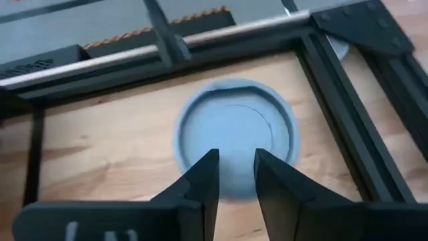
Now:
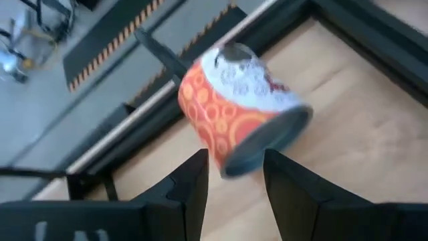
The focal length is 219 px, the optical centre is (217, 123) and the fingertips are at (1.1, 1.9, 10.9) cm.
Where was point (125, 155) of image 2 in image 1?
[67, 96]
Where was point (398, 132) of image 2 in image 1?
[318, 166]
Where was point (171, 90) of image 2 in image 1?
[149, 53]
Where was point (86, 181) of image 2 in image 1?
[13, 102]
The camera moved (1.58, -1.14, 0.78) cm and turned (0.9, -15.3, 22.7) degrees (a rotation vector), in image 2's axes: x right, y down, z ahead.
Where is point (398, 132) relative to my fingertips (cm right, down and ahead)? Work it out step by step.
Match in image 1: (318, 166)
Lens distortion: small
With the camera's turn undone = (318, 166) rotated by (-0.9, 15.3, -22.7) degrees = (412, 115)
Shift in y = 115 - 132 = -17 px
Pixels from centre = 115 - 123 = -8 px
Depth = (focal length * move down - pixels from centre * move ahead) / shift = (219 * (-1.14) - (-8) * 0.78) / (-17) = (-249.66 - (-6.24)) / (-17) = -243.42 / (-17) = 14.3 cm
Right of the camera = (x - centre x) * depth / focal length = (398 - 217) * 14.3 / 219 = 11.8 cm
Down from the camera = (y - centre y) * depth / focal length = (132 - 123) * 14.3 / 219 = 0.6 cm
From the fingertips = (right, down, depth) - fingertips = (11.8, 0.6, 14.3) - (1.1, 1.9, 10.9) = (10.7, -1.3, 3.4) cm
Between the fingers? no
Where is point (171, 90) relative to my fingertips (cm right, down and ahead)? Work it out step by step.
Match in image 1: (149, 53)
Lens distortion: small
With the camera's turn undone = (149, 53) rotated by (-0.9, 15.3, -22.7) degrees = (189, 79)
Shift in x = 189 - 171 = 18 px
Pixels from centre = 189 - 217 = -28 px
Depth = (focal length * move right - pixels from centre * move ahead) / shift = (219 * 1.58 - (-28) * 0.78) / 18 = (346.02 - (-21.84)) / 18 = 367.86 / 18 = 20.4 cm
Right of the camera = (x - centre x) * depth / focal length = (171 - 217) * 20.4 / 219 = -4.3 cm
Down from the camera = (y - centre y) * depth / focal length = (90 - 123) * 20.4 / 219 = -3.1 cm
From the fingertips = (right, down, depth) - fingertips = (-4.3, -3.1, 20.4) - (1.1, 1.9, 10.9) = (-5.4, -5.0, 9.5) cm
Between the fingers? no
